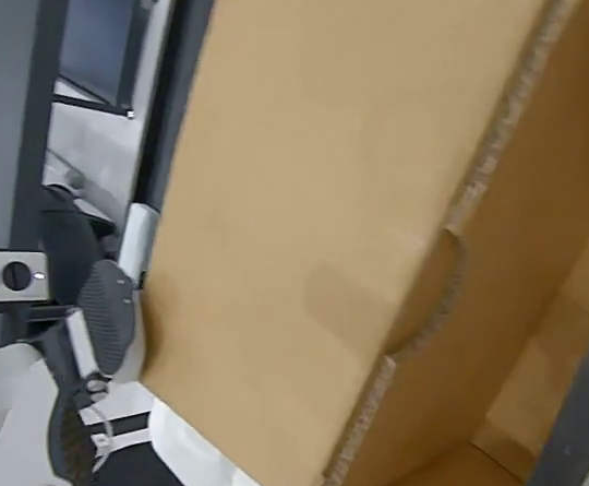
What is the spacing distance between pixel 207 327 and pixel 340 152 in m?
0.101

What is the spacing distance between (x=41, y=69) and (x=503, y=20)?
1.558ft

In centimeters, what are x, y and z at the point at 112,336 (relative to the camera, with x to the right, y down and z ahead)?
(-8.4, 4.6, 24.9)

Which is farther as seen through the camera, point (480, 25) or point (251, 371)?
point (251, 371)

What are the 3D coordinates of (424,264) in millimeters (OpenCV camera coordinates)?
(42, 9, 168)

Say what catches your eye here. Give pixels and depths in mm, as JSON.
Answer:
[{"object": "box", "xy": [339, 111], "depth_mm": 188}]

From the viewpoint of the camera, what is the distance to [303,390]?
202 millimetres

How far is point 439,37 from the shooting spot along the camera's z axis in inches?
6.40

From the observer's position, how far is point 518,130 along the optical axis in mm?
157

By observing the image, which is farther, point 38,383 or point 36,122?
point 36,122

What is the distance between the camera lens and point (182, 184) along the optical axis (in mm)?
245

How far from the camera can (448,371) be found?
0.219 metres

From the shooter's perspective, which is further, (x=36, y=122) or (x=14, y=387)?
(x=36, y=122)

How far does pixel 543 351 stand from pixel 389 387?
14.4cm

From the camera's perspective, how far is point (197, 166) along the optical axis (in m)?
0.238

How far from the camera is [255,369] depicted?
0.715ft

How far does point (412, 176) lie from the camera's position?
16.9cm

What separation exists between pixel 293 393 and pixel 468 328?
0.076m
